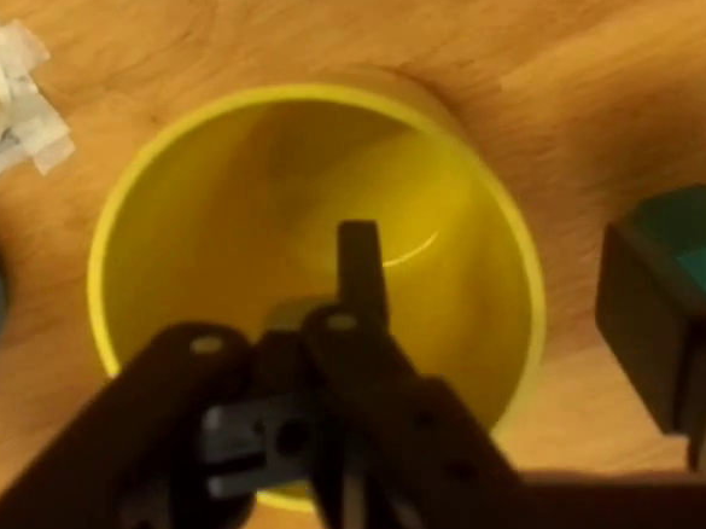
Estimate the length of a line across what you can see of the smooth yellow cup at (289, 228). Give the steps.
Real size ≈ 7.1 cm
Edges: (107, 204), (538, 263)
Apparent size = √((538 − 107)² + (263 − 204)²) = 435 px
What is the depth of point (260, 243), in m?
0.222
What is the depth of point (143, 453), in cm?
9.6
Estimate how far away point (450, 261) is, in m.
0.209
